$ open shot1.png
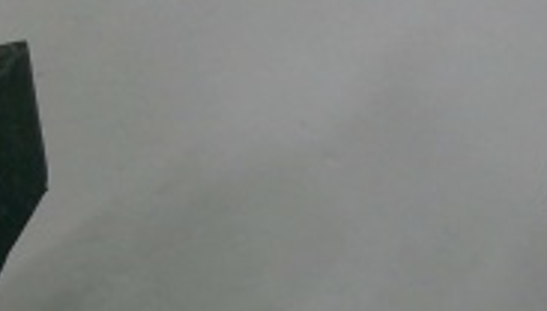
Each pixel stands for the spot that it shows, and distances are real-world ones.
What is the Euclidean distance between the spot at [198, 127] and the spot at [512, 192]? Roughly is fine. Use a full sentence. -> The straight-line distance between the spot at [198, 127] and the spot at [512, 192] is 3 inches.
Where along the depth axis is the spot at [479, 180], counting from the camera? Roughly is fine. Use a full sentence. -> Seen from the camera, the spot at [479, 180] lies at a depth of 6 inches.
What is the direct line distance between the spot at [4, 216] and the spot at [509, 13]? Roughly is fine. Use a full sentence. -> Measured point to point, the spot at [4, 216] and the spot at [509, 13] are 5 inches apart.
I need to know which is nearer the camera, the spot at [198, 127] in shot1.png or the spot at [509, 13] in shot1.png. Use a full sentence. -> In the comparison between the spot at [198, 127] in shot1.png and the spot at [509, 13] in shot1.png, the closer to the camera is the spot at [198, 127] in shot1.png.
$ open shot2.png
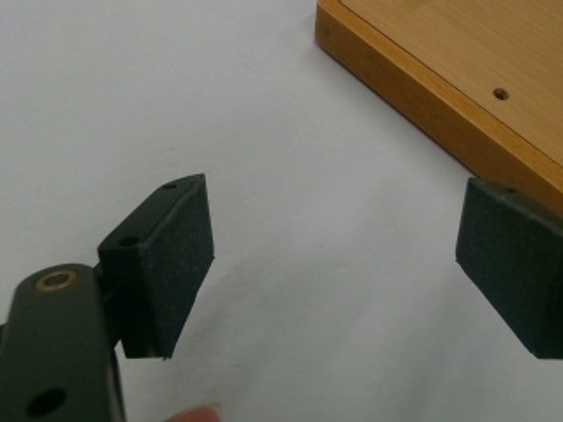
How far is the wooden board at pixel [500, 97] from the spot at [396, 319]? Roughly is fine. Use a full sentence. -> The vector from the wooden board at pixel [500, 97] to the spot at [396, 319] has a length of 4 inches.
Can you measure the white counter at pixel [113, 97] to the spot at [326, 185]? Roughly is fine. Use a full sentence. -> The actual distance between the white counter at pixel [113, 97] and the spot at [326, 185] is close to 4 inches.
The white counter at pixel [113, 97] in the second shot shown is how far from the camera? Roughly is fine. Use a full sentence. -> Seen from the camera, the white counter at pixel [113, 97] in the second shot shown lies at a depth of 6 inches.
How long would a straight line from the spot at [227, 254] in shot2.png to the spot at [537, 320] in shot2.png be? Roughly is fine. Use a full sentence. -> The distance separating the spot at [227, 254] in shot2.png and the spot at [537, 320] in shot2.png is roughly 4 inches.
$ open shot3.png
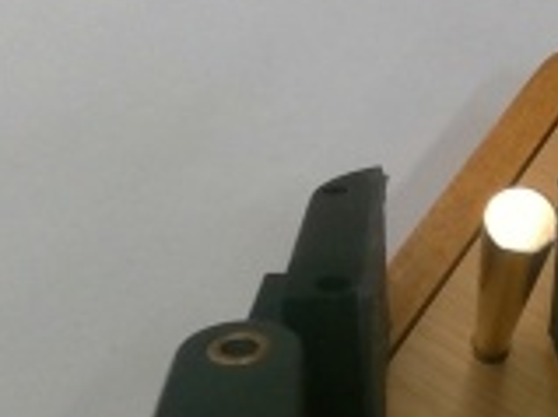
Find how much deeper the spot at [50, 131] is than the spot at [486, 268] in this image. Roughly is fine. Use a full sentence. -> From the viewpoint, the spot at [50, 131] is farther than the spot at [486, 268] by approximately 3 inches.
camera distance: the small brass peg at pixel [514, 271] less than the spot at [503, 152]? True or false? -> true
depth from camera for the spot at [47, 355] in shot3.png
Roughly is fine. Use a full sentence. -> In camera coordinates, the spot at [47, 355] in shot3.png has a depth of 6 inches.
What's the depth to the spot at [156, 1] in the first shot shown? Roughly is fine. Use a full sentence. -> The spot at [156, 1] in the first shot shown has a depth from the camera of 6 inches.
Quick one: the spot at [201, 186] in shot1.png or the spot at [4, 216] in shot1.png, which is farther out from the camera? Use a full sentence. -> From the camera's viewpoint, the farther of the spot at [4, 216] in shot1.png and the spot at [201, 186] in shot1.png is the spot at [201, 186] in shot1.png.
